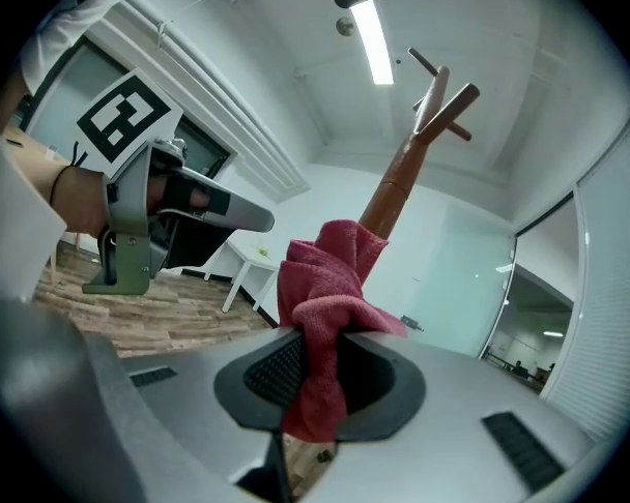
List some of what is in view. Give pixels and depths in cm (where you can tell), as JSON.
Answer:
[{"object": "cloth", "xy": [326, 298], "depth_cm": 8.8}, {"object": "pole", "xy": [399, 184]}]

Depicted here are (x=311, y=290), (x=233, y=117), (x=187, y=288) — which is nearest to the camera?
(x=311, y=290)

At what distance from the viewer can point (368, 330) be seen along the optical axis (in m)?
0.083

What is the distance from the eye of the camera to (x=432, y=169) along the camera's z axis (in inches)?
64.14

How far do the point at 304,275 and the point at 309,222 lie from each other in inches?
81.90

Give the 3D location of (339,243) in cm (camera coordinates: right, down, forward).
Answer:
(1.6, -0.5, 10.3)

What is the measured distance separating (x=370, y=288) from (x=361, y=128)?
8.140 ft

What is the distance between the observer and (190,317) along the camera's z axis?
4.189 feet

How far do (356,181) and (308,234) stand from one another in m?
0.998

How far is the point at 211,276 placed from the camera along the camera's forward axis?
2128 mm

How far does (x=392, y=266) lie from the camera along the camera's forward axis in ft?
5.037

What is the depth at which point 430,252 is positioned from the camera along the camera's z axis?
1.379m

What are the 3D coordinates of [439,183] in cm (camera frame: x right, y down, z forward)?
(158.6, -86.5, 155.2)

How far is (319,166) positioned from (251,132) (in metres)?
1.212

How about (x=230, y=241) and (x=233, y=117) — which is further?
(x=230, y=241)

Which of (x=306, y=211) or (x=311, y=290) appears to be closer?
(x=311, y=290)

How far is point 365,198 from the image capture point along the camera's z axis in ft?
6.143

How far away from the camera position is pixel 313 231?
6.795 feet
